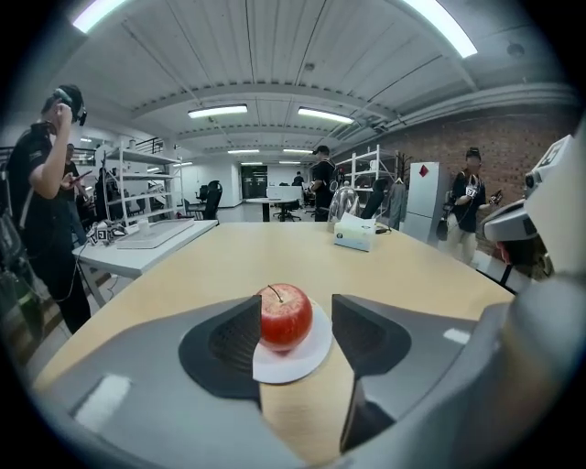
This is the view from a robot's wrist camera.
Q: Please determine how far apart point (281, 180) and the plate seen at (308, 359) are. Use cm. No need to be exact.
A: ~494 cm
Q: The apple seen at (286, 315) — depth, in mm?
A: Its depth is about 126 mm.
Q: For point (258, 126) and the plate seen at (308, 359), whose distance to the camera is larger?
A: Point (258, 126) is the more distant one.
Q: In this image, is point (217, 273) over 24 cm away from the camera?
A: Yes.
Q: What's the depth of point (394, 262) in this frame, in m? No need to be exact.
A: I'd say 0.36 m.
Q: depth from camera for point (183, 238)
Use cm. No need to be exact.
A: Around 48 cm.
